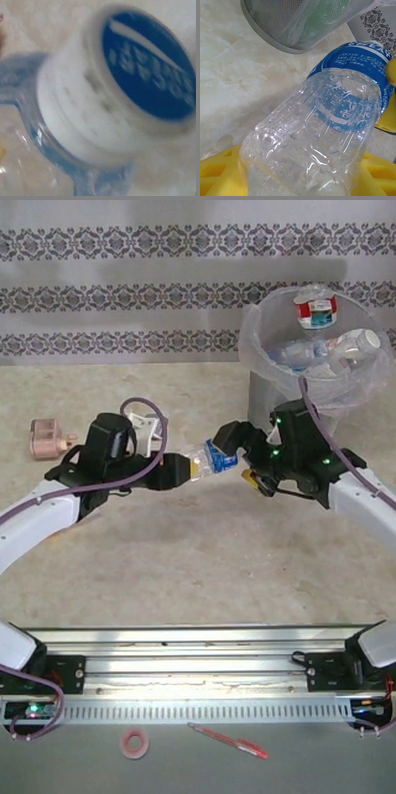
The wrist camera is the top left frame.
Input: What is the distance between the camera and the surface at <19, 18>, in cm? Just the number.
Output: 42.9
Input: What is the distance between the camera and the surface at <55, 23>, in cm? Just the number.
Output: 36.8
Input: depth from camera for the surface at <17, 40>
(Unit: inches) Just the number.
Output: 17.5
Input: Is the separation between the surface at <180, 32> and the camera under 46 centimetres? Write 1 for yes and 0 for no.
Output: 1
